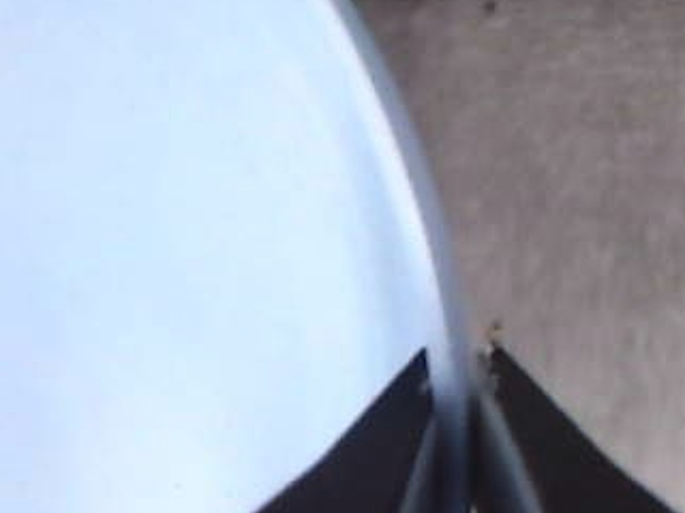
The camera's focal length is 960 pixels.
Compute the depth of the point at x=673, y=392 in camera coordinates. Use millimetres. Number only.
254
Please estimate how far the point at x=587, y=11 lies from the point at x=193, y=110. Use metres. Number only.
0.153
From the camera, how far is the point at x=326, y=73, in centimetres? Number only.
13.9
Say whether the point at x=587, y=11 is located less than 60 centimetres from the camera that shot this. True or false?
True.
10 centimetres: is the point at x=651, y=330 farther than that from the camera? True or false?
True.
